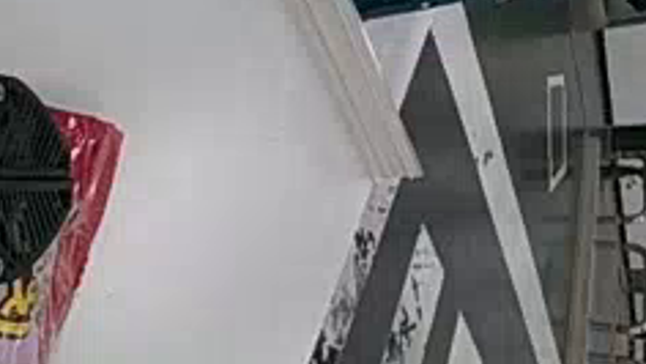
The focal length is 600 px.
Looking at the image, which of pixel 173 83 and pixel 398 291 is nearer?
pixel 173 83

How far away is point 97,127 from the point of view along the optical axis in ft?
0.85

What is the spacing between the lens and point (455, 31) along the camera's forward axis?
3.35m

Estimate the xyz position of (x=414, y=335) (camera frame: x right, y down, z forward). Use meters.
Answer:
(0.397, 0.681, 2.711)

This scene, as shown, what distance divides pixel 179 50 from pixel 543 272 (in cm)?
547.6

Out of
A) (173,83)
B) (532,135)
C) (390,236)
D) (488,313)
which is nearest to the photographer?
(173,83)

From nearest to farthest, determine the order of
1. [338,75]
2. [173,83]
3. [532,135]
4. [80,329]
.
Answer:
[80,329] → [173,83] → [338,75] → [532,135]

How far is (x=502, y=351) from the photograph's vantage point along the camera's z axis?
4.09 metres

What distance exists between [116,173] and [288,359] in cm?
20.3

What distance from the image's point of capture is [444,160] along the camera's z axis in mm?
3138

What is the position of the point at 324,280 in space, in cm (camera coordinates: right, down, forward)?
(0.0, 7.7, 46.9)

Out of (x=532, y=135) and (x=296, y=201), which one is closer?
(x=296, y=201)

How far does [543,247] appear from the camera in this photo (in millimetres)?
5394

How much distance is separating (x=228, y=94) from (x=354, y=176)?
0.18 metres

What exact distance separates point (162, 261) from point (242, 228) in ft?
0.24

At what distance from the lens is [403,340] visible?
8.535 ft

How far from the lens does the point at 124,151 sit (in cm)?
29.0

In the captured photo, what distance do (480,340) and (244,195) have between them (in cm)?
350.1

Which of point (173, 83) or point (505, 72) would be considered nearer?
point (173, 83)

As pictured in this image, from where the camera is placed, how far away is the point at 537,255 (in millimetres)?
5150

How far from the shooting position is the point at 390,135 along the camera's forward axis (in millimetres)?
513

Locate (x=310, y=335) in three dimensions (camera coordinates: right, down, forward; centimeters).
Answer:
(-1.1, 11.4, 44.7)

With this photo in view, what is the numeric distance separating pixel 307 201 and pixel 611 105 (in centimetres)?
1069.5
